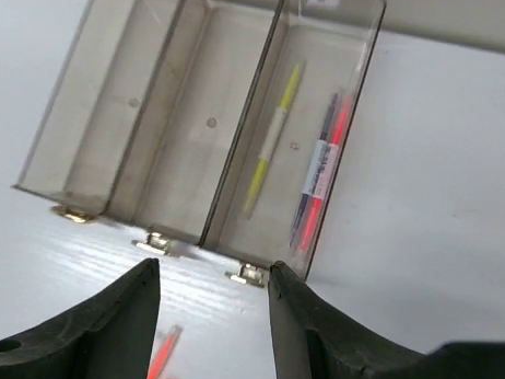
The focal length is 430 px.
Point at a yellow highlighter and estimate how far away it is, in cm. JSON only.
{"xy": [281, 113], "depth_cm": 38.0}
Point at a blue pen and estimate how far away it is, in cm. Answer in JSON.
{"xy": [320, 147], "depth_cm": 36.9}
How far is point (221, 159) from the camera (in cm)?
38.3
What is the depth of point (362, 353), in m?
0.072
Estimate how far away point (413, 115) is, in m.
0.365
